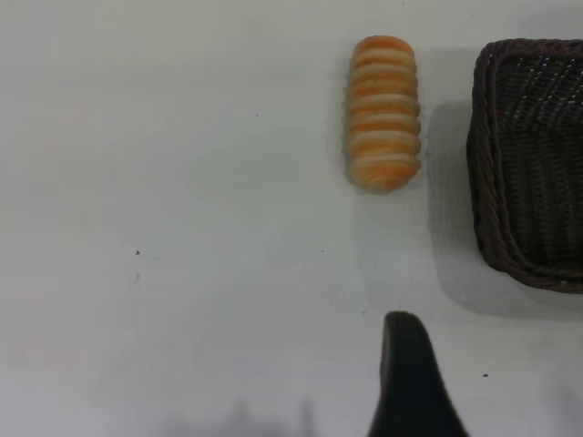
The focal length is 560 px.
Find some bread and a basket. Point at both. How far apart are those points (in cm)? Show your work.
Bread: pixel (383, 146), depth ≈ 46.8 cm
Basket: pixel (525, 137), depth ≈ 51.2 cm
Gap in the image plane ≈ 13.5 cm
Depth gap = 51.2 − 46.8 = 4.4 cm
Straight-line distance = √(gap in the image plane² + depth gap²) = √(13.5² + 4.4²) = 14.2 cm
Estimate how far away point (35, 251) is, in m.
0.462
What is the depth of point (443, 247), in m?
0.482
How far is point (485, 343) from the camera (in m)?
0.456
